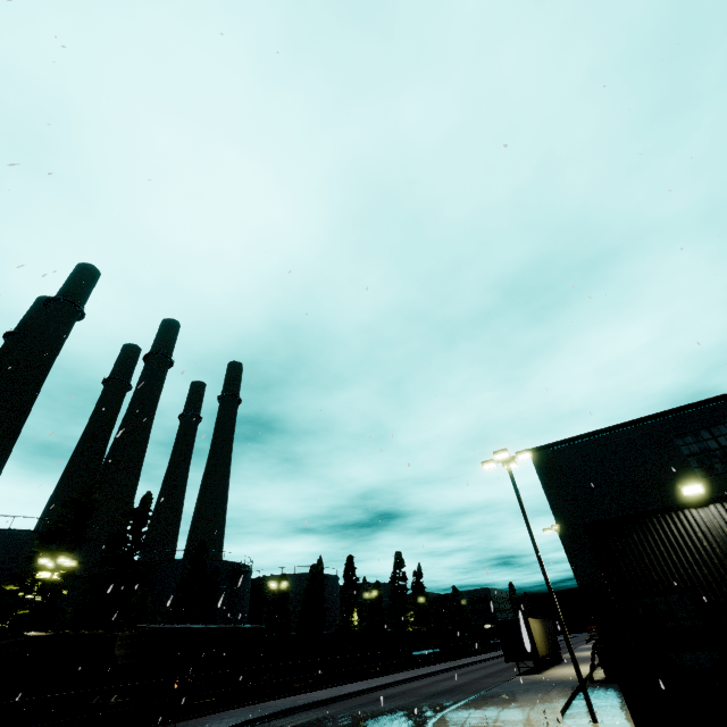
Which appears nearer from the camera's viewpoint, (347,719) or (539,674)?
(347,719)

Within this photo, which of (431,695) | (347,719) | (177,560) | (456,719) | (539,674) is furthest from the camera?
(177,560)

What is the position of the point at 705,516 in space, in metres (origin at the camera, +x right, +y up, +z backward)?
(9.62, -4.29, -10.21)

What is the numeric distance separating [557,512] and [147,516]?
1521 inches

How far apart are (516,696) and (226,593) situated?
134 ft

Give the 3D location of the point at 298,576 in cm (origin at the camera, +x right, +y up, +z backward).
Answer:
(-1110, -3620, -6178)

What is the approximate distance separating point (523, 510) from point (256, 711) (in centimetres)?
2182

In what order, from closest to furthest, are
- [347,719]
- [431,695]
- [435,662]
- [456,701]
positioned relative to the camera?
[347,719], [456,701], [431,695], [435,662]

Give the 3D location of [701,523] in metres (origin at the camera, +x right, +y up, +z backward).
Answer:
(9.47, -4.47, -10.19)

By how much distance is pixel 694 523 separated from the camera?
10.3 m

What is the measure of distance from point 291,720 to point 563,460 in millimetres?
21724

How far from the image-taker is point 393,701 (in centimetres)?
2364

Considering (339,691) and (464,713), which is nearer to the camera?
(464,713)

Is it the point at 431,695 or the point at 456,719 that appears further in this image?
the point at 431,695

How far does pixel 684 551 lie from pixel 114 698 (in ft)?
97.9

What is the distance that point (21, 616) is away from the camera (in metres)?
25.7

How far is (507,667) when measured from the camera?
3984 cm

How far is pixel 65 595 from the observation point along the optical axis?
3225 centimetres

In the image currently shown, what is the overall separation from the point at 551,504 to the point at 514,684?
64.8 feet

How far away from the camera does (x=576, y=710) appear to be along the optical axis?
15594 mm

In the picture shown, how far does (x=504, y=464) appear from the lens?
1933 cm

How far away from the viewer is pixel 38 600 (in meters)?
27.7

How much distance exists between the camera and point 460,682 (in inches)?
1202
